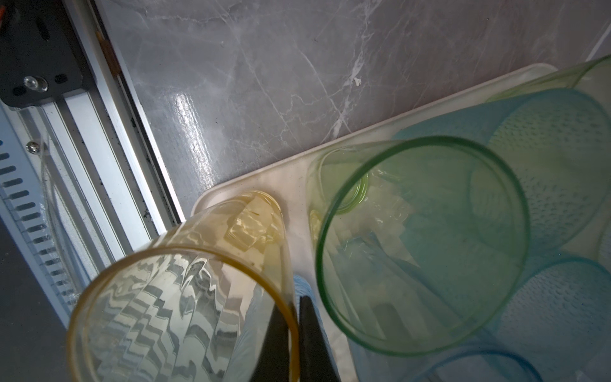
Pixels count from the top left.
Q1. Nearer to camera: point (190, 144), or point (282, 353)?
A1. point (282, 353)

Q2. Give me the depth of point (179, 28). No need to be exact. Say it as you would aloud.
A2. seven inches

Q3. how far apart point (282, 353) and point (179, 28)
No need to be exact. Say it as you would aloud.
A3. nine inches

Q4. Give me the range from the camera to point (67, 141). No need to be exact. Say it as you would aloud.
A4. eight inches

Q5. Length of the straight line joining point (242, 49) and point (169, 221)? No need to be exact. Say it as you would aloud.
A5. seven inches

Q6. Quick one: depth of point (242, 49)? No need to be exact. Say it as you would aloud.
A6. eight inches

